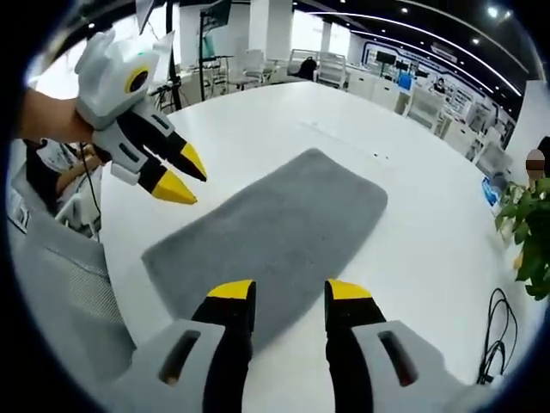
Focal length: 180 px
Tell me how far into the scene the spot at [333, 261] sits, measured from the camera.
22.5 cm.

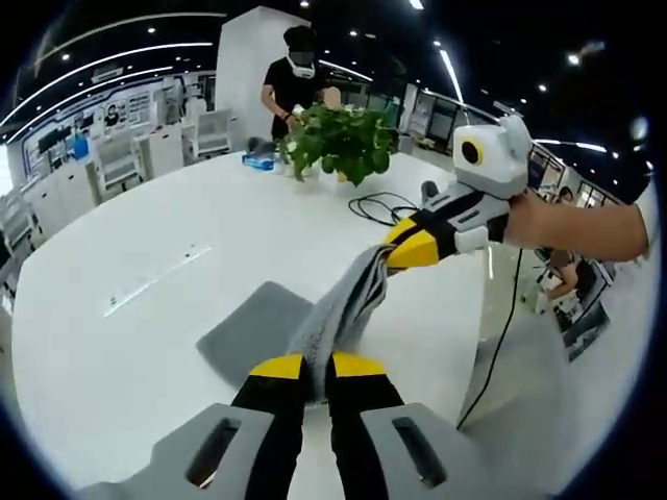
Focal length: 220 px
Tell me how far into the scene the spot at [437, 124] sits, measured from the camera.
496.9 cm.

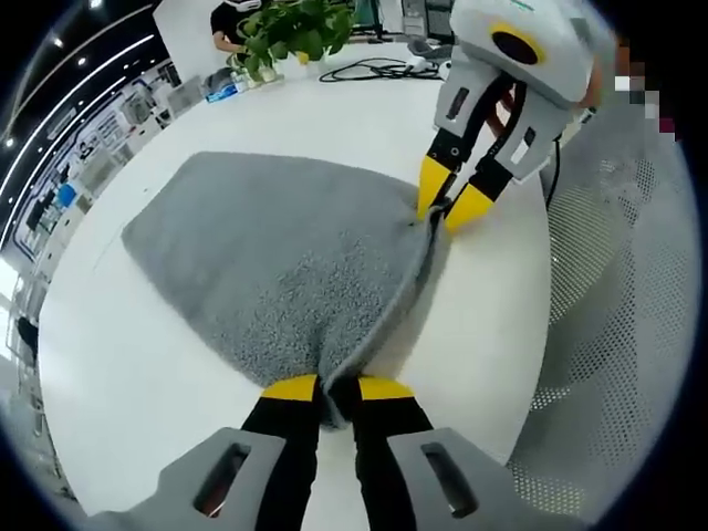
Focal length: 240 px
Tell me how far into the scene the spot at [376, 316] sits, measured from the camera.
13.7 cm.

